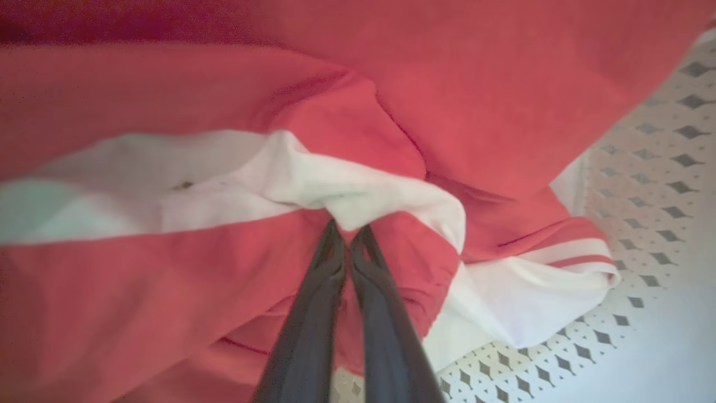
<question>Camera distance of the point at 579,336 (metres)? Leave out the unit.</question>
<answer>0.146</answer>
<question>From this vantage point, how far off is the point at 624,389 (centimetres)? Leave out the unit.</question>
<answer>12.5</answer>
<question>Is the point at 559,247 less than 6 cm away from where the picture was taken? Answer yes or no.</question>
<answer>no</answer>
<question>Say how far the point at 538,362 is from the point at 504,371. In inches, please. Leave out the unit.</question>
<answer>0.8</answer>
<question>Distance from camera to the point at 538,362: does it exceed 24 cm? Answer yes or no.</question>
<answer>no</answer>
